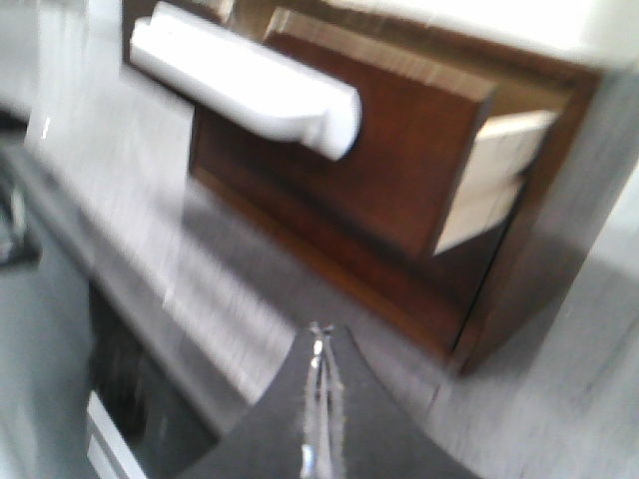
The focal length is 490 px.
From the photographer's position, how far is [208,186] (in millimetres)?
501

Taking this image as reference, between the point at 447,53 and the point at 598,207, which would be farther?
the point at 598,207

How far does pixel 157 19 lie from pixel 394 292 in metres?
0.26

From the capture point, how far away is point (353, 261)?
0.38 m

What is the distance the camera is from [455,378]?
13.28 inches

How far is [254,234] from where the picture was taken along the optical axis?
0.45 m

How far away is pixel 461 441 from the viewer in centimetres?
29.0

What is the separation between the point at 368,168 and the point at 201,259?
20.3cm

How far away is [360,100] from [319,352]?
0.17 metres

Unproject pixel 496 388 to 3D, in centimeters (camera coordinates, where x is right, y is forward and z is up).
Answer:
(11.9, 33.7, -10.9)

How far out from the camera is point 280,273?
0.40 metres

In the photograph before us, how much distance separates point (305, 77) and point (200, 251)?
0.661 ft

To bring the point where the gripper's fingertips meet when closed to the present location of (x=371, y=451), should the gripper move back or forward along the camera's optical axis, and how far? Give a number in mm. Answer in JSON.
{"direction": "back", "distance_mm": 51}

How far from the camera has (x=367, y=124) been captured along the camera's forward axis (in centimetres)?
24.2

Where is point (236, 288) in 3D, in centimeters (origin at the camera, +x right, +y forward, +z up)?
(-6.7, 37.5, -4.6)

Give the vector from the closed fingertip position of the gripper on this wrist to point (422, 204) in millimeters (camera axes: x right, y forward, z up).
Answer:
(46, 113, 44)

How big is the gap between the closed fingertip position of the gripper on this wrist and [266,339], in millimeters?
223

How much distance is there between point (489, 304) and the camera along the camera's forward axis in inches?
12.27

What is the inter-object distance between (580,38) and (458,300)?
16.8 cm

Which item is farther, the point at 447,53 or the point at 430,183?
the point at 447,53

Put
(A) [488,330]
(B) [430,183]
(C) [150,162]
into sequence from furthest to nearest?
1. (C) [150,162]
2. (A) [488,330]
3. (B) [430,183]

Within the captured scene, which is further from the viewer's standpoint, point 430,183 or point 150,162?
point 150,162

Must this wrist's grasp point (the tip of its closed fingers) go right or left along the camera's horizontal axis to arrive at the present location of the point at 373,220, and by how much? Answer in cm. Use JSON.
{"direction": "right", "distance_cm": 2.5}

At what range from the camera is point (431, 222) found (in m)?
0.23

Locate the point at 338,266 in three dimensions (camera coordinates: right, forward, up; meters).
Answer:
(0.012, 0.391, -0.030)

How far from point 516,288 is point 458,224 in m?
0.12

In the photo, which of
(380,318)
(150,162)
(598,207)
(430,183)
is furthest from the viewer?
(150,162)
